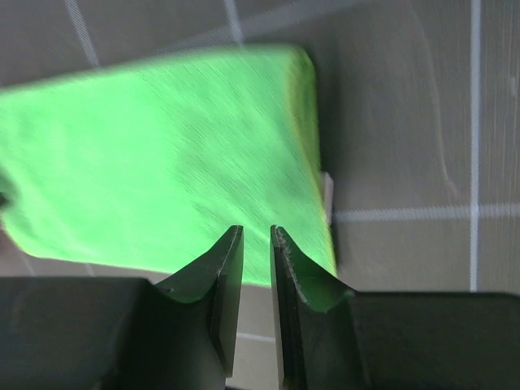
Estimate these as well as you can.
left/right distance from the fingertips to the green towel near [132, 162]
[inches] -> left 3.5
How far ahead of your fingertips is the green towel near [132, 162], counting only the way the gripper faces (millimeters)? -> 79
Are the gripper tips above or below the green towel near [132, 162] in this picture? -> below
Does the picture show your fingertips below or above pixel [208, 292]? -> above
